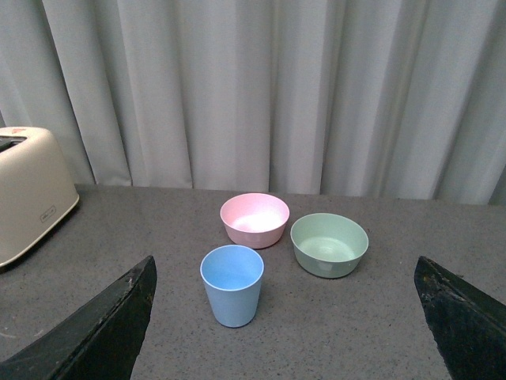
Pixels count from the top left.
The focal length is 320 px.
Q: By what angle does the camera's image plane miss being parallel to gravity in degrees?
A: 30°
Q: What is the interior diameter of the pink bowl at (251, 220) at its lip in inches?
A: 4.6 in
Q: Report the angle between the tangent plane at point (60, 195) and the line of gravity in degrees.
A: 1°
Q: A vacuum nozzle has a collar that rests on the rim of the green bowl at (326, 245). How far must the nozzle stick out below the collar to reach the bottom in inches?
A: 1.7 in
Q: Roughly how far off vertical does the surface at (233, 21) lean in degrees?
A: 4°
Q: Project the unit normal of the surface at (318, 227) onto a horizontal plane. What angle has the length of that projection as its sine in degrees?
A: 68°
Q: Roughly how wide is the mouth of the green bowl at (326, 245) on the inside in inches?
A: 4.4 in
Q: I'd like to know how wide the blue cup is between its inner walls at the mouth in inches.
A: 2.9 in
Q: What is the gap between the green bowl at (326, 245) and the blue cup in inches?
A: 3.3 in
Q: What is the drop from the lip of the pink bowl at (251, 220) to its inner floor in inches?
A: 1.7 in
